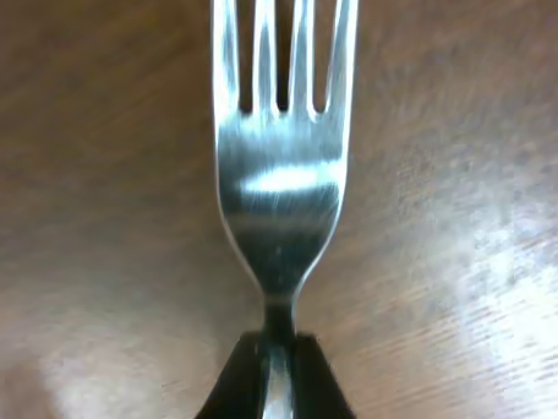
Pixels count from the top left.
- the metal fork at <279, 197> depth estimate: 86 millimeters
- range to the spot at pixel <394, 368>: 113 millimeters
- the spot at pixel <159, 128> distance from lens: 88 millimeters
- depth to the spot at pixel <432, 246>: 98 millimeters
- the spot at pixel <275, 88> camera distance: 81 millimeters
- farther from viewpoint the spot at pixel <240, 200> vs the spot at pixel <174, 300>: the spot at pixel <174, 300>
